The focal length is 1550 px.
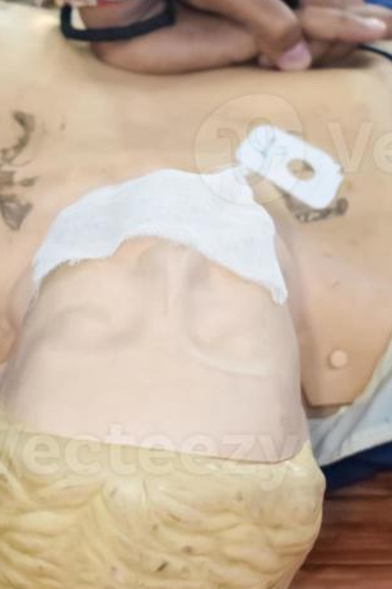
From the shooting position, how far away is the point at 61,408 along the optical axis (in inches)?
40.1

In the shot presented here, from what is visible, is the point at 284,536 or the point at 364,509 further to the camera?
the point at 364,509

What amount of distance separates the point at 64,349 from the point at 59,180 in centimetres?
31

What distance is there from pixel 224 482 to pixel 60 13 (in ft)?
1.88

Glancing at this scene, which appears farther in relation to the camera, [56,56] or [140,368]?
[56,56]

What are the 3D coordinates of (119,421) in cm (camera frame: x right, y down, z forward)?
(-5, 8, 101)

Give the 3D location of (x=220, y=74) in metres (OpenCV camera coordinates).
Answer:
(0.02, -0.20, 1.38)

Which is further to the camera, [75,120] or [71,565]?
[75,120]

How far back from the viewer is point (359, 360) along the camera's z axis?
133 cm

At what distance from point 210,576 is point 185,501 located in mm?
56

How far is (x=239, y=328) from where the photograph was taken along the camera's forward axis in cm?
104

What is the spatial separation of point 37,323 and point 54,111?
34cm

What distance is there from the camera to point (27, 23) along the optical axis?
143 centimetres

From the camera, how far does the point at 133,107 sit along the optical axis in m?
1.35

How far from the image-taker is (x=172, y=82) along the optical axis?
53.9 inches

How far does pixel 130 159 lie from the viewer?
4.29 ft

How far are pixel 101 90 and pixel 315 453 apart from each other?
0.36m

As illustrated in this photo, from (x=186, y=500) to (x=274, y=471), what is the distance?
68mm

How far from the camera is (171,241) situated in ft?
3.44

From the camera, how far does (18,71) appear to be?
1.37 meters

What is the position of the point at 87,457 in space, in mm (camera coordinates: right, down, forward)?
(-70, 104, 1009)
